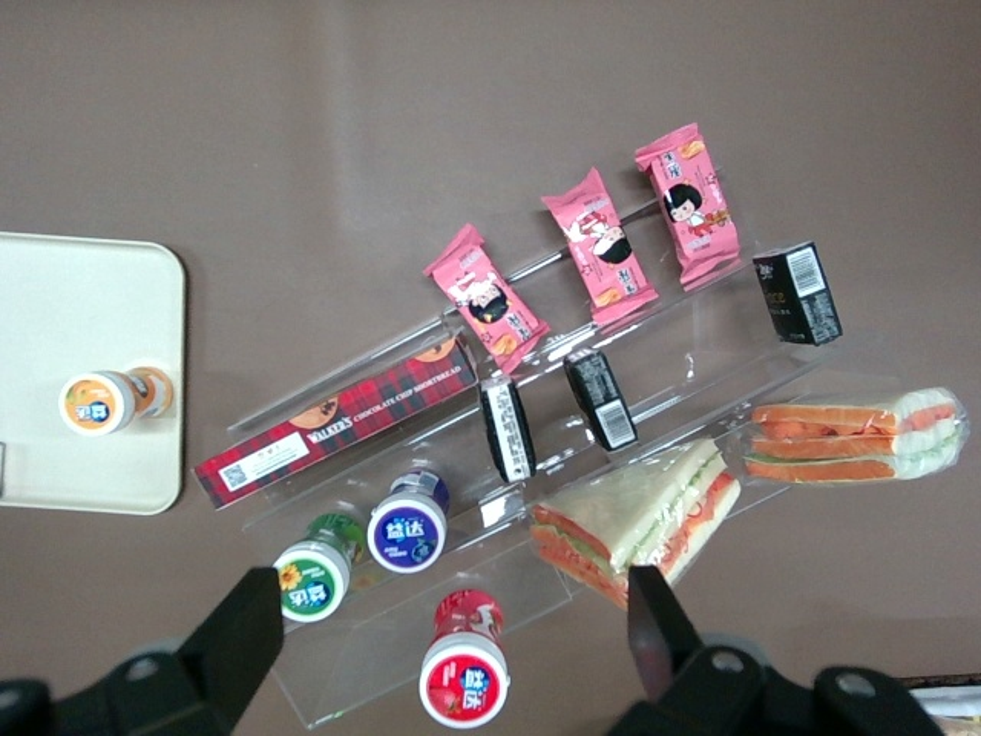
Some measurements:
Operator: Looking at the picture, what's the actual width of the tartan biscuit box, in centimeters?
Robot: approx. 4.2 centimeters
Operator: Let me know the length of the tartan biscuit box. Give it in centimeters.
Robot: approx. 23.5 centimeters
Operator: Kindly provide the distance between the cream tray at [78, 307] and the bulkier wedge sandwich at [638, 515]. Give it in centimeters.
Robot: approx. 55.1 centimeters
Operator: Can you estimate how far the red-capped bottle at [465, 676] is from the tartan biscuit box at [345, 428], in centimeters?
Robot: approx. 20.4 centimeters
